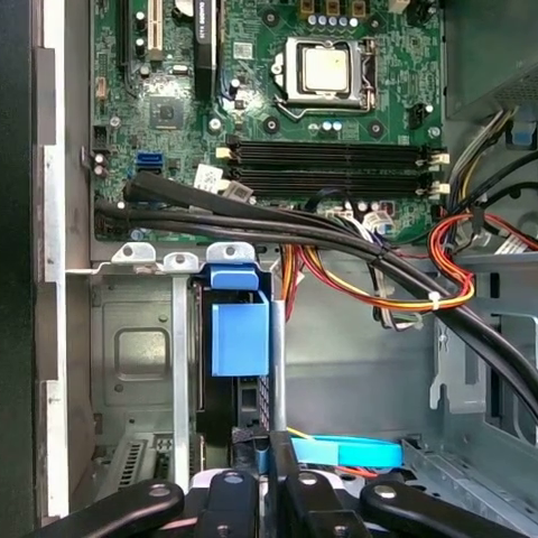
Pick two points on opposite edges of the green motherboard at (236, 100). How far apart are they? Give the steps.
True span ≈ 24.5 cm
Edges: (92, 100), (441, 100)
Apparent span = 441 − 92 = 349 px
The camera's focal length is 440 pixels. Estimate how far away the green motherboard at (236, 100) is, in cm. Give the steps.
Distance from the camera = focal length × true span ÷ apparent span = 440 × 24.5 ÷ 349 = 30.9 cm
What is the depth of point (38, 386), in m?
0.14
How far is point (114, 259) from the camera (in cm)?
15.5
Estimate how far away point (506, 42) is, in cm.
26.5
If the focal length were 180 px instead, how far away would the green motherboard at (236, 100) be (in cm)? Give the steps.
Distance from the camera = focal length × true span ÷ apparent span = 180 × 24.5 ÷ 349 = 12.6 cm
